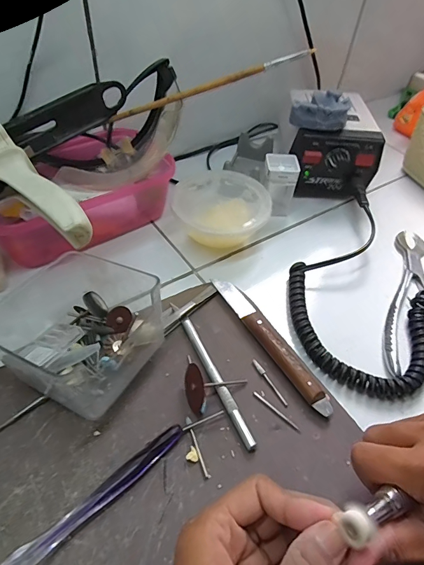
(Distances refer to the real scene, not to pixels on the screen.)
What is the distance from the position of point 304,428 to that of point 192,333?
0.114 meters

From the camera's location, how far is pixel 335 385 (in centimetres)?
30.1

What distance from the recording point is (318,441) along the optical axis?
0.270 meters

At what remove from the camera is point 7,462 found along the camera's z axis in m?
0.247

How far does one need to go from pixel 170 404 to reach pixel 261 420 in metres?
0.069

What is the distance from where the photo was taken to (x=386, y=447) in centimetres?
20.8

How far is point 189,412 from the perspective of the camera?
276 millimetres

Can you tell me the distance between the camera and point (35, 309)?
0.289 meters

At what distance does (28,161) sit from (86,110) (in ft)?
0.284

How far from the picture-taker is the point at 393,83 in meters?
0.771

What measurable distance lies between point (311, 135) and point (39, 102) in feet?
0.918

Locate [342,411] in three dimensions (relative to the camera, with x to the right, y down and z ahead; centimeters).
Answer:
(9.9, 9.9, 28.5)

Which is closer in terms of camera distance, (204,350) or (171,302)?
(204,350)

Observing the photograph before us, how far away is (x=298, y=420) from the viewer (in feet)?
0.915

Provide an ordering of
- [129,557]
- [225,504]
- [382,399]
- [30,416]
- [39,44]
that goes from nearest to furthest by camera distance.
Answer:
1. [225,504]
2. [129,557]
3. [30,416]
4. [382,399]
5. [39,44]

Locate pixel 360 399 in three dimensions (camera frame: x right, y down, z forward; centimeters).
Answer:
(11.7, 9.3, 29.5)

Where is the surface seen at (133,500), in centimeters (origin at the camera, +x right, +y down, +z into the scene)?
(-5.0, 13.9, 23.9)

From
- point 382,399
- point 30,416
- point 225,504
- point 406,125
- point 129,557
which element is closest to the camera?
point 225,504

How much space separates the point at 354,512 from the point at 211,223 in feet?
0.916

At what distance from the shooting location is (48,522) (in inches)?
8.98

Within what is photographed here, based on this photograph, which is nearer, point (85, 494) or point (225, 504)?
point (225, 504)

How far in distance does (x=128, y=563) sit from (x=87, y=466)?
0.063m
